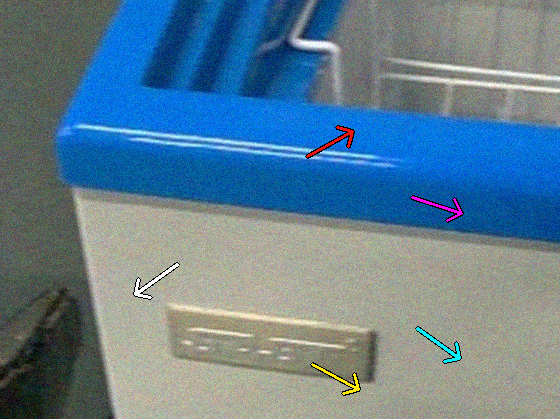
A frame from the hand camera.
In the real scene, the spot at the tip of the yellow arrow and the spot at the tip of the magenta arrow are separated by 8.5 centimetres, point to point.
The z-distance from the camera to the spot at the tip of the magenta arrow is 23.8 centimetres.
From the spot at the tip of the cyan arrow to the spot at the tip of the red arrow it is 8.6 centimetres.
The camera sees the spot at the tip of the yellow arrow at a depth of 29.2 centimetres.
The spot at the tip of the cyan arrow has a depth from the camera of 27.4 centimetres.
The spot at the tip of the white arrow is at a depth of 29.0 centimetres.
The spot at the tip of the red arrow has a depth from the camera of 24.7 centimetres.
